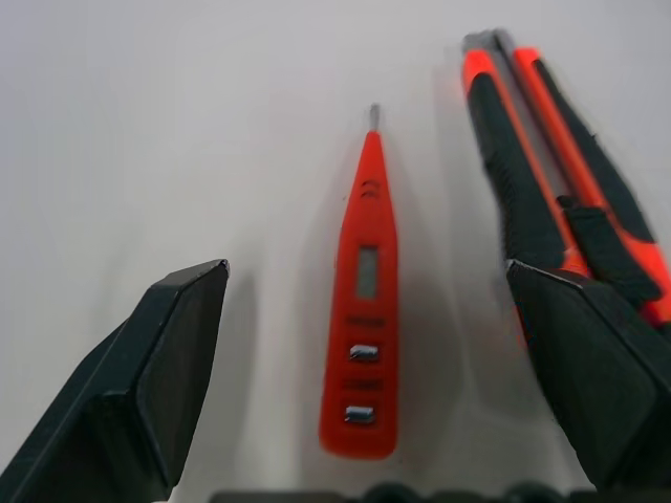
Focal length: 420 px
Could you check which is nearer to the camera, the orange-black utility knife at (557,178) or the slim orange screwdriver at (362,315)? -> The slim orange screwdriver is in front.
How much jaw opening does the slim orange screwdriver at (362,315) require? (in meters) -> 0.016 meters
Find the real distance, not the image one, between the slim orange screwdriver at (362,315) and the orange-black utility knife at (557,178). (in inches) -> approx 3.1 inches
